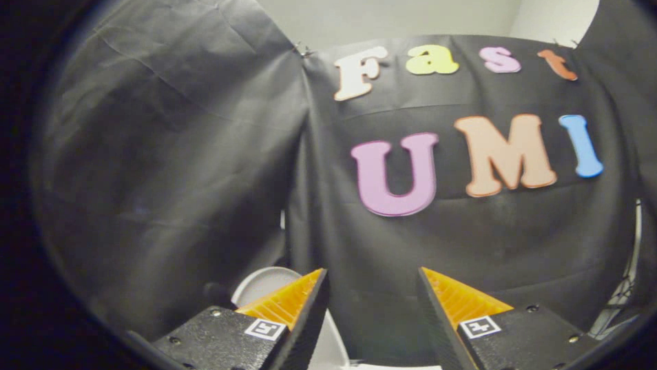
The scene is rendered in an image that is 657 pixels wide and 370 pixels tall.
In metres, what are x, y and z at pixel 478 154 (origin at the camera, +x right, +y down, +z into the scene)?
(0.486, -0.109, 0.599)

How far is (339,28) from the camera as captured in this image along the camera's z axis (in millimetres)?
1832

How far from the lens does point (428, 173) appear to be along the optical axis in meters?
0.67

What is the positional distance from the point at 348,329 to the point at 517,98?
1.19 meters

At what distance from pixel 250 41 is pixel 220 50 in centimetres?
22.3

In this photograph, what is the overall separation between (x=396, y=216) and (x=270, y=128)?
57.5cm

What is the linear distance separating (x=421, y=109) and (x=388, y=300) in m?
0.80

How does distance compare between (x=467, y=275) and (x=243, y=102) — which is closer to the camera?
(x=467, y=275)

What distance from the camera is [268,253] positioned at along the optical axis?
66.3 cm

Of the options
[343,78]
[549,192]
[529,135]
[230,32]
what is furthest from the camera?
[343,78]

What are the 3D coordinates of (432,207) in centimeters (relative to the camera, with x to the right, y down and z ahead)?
(31.7, 8.4, 63.4)

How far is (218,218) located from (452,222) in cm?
66.9

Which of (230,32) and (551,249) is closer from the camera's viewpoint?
(551,249)

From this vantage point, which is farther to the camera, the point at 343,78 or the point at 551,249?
the point at 343,78

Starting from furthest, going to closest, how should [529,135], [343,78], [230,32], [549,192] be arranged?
[343,78], [230,32], [529,135], [549,192]

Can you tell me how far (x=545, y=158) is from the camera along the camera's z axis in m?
0.47

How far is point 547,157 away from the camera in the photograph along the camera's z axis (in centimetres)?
46.2

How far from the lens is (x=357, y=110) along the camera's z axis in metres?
0.91

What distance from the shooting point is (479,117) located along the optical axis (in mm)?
634

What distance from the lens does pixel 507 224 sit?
0.49 metres

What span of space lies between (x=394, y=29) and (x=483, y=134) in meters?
2.15

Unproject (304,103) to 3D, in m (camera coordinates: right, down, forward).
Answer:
(-0.135, -0.447, 1.008)

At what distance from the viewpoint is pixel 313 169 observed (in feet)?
2.93
